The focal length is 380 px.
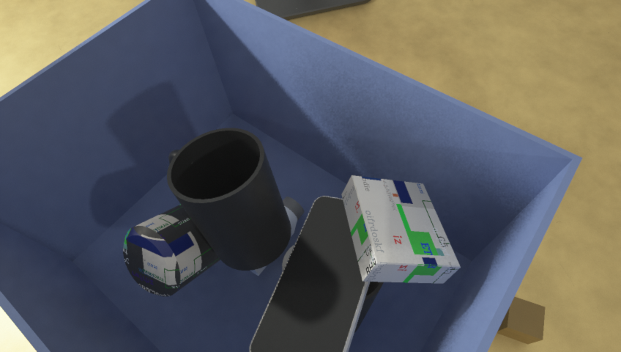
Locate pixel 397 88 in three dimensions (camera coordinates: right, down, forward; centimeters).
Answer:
(7.2, -7.3, 31.2)

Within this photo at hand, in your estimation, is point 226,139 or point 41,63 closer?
point 226,139

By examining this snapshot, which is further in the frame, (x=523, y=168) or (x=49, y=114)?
(x=49, y=114)

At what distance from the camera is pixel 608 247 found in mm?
444

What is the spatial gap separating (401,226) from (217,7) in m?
0.292

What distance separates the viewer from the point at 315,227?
0.355 m

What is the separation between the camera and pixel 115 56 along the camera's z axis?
0.374 metres

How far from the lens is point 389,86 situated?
0.316m

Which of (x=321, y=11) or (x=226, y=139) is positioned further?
(x=321, y=11)

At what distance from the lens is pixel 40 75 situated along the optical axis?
32.7 centimetres

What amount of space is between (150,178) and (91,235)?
99mm

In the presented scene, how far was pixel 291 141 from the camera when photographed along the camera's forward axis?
1.700ft

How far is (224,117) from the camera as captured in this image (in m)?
0.565

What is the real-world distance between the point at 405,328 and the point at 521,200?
0.187 metres

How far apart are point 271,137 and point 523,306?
0.373 m

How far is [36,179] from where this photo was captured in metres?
0.373

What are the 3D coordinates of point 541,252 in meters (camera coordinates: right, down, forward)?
(0.274, 0.091, 0.445)
